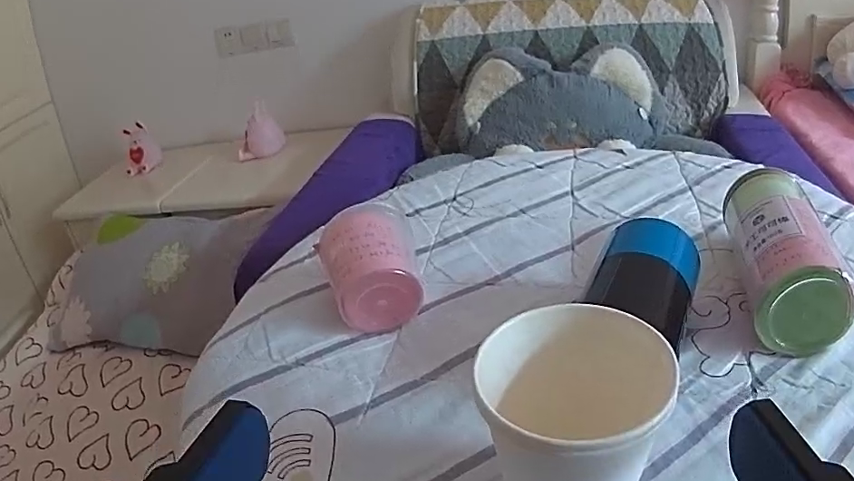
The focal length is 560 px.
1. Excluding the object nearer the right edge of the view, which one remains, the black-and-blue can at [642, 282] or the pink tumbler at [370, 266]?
the pink tumbler
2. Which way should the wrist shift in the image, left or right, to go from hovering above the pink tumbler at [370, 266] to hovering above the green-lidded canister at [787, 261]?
right
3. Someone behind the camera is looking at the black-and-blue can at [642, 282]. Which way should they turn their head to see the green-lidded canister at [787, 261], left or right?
right
